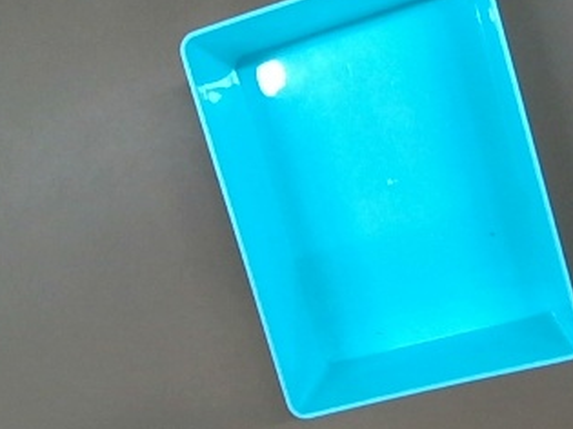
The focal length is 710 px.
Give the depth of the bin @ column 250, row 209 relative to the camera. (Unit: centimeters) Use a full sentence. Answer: In camera coordinates, the bin @ column 250, row 209 has a depth of 59.2cm.
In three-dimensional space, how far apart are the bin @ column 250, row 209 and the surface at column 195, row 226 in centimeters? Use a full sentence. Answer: The straight-line distance between the bin @ column 250, row 209 and the surface at column 195, row 226 is 10.0cm.
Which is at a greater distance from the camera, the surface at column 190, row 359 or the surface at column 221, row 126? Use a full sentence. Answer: Of the surface at column 190, row 359 and the surface at column 221, row 126, the one sitting further away is the surface at column 190, row 359.
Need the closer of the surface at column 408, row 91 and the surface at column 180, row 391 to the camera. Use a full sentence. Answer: Between the surface at column 180, row 391 and the surface at column 408, row 91, the nearer to the camera turns out to be the surface at column 408, row 91.
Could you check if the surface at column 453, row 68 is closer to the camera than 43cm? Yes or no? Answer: No.
